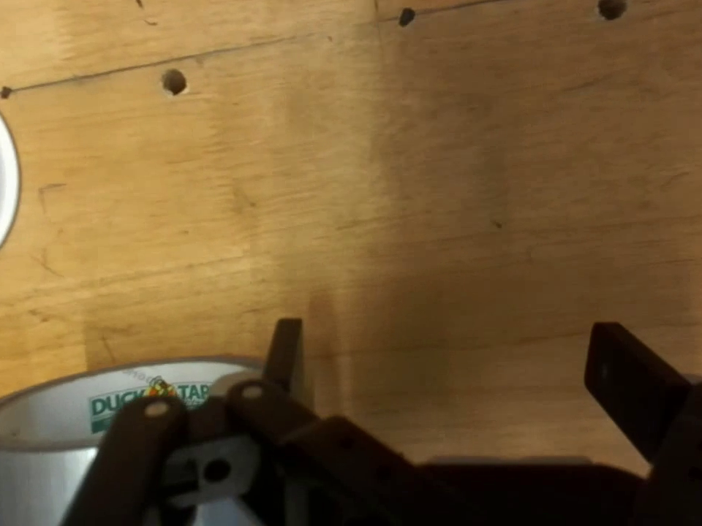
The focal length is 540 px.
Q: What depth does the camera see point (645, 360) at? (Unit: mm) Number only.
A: 134
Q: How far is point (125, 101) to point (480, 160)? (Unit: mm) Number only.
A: 137
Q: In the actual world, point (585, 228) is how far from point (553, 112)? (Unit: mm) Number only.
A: 43
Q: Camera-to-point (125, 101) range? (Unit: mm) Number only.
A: 207
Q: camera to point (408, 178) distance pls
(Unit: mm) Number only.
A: 197
